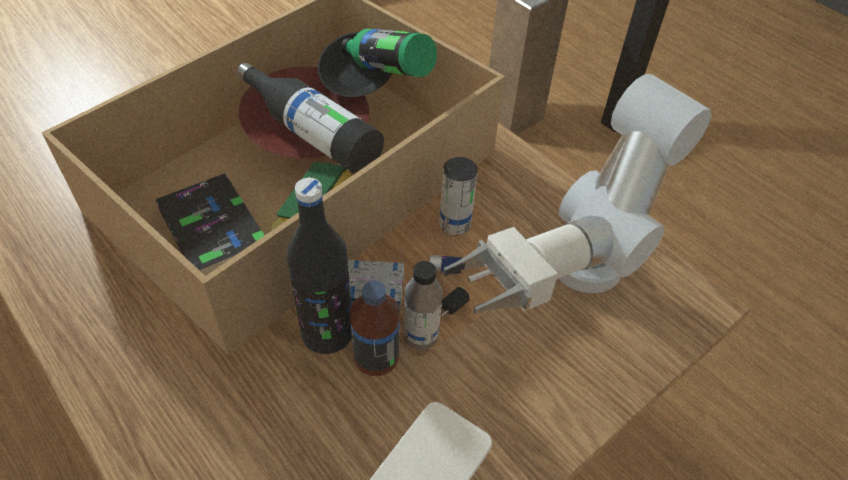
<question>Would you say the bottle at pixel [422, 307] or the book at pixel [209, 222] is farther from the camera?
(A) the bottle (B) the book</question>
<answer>(B)</answer>
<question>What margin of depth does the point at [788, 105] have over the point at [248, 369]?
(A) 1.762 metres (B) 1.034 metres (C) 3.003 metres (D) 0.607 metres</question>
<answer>(A)</answer>
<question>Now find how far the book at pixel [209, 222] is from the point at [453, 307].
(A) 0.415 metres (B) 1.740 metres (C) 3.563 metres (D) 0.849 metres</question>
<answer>(A)</answer>
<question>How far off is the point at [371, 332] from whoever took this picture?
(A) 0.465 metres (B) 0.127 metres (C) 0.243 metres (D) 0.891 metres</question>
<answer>(D)</answer>
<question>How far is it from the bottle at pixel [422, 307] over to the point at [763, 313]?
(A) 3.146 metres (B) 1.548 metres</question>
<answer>(B)</answer>
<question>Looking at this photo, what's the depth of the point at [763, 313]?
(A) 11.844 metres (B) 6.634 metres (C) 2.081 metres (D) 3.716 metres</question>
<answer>(C)</answer>
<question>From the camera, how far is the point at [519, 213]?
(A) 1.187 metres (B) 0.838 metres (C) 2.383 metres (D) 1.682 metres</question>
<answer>(A)</answer>
